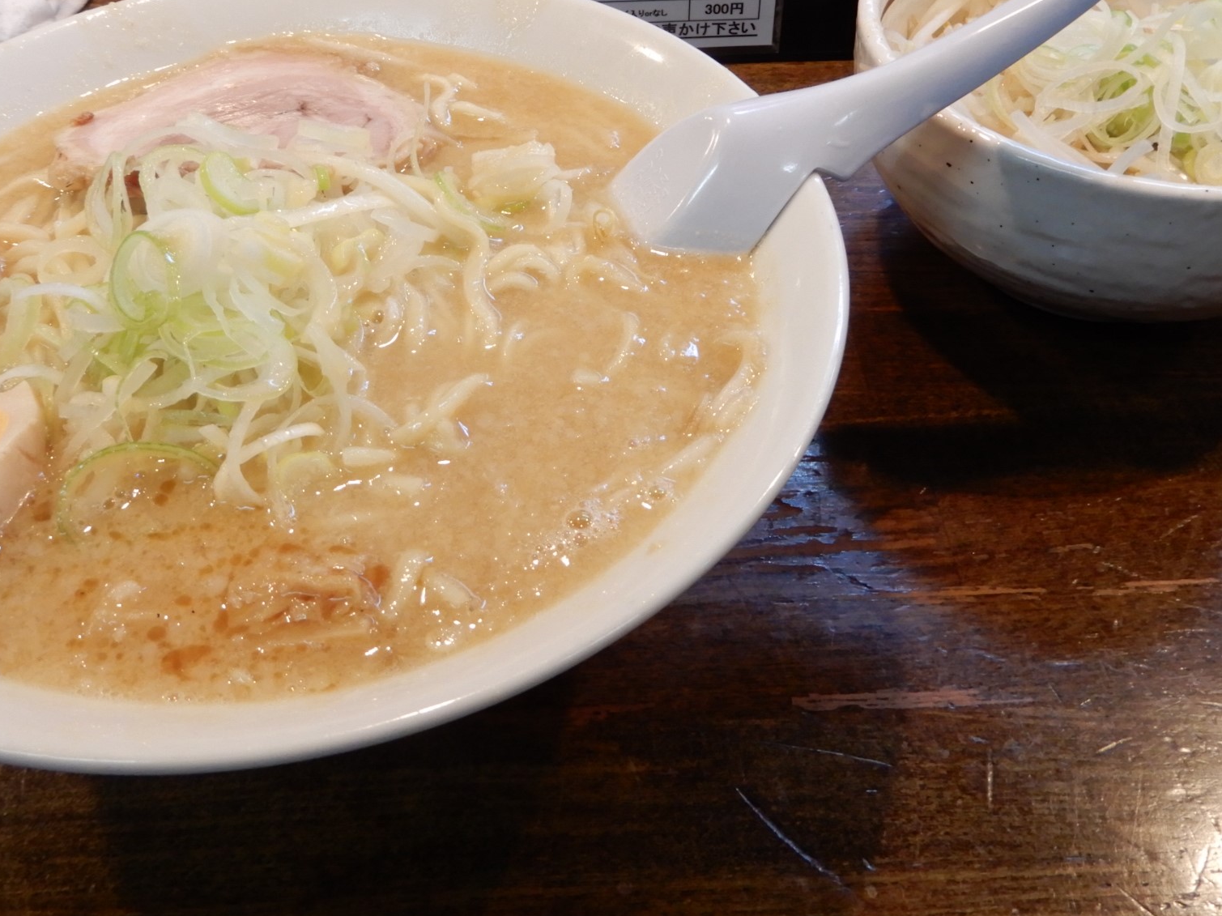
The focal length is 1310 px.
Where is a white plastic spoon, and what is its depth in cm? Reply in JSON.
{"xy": [853, 113], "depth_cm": 31.7}
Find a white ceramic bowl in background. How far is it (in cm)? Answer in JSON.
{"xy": [1147, 216], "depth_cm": 30.3}
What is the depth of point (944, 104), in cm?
32.2
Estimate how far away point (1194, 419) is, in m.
0.35
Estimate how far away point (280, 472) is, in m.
0.28
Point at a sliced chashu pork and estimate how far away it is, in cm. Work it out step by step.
Pixel: (244, 108)
Opposite edges: (57, 134), (410, 97)
Apparent size = √((410 − 57)² + (134 − 97)²) = 355 px
True size ≈ 9.8 cm
Depth = focal length × true size / apparent size = 1310 × 9.8 / 355 = 36.2 cm
